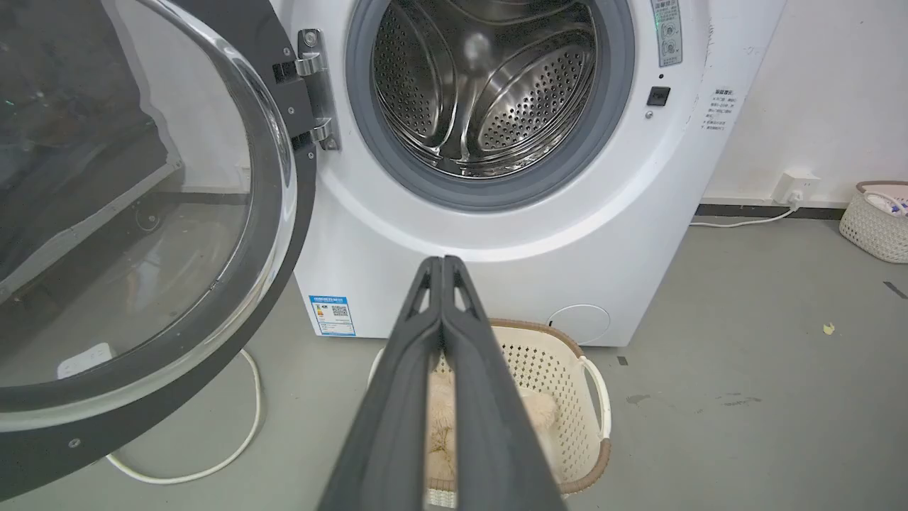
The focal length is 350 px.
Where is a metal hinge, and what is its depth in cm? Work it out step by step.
Pixel: (310, 43)
Edge pixels: (305, 29), (325, 149)
Apparent span = √((325 - 305)² + (149 - 29)²) = 122 px
Actual span ≈ 13.9 cm
Depth = focal length × actual span / apparent span = 350 × 13.9 / 122 = 39.9 cm
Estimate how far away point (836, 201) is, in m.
1.031
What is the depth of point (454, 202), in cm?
50.8
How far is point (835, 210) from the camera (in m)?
1.044
